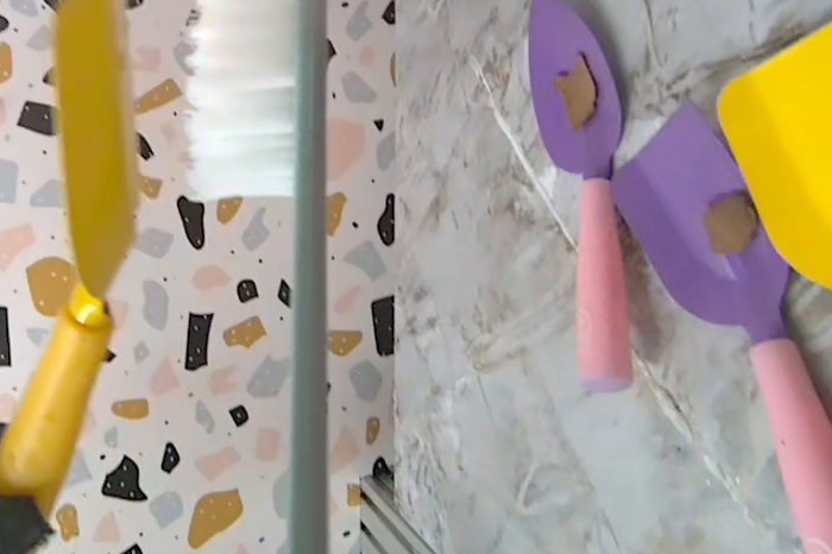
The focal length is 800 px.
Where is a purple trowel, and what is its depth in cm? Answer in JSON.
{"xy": [563, 49], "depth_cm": 45.6}
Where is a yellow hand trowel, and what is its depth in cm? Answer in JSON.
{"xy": [810, 104], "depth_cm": 29.6}
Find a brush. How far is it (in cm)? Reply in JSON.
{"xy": [231, 60], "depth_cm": 11.8}
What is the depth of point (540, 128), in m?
0.480
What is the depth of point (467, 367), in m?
0.589
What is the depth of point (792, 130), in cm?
30.5
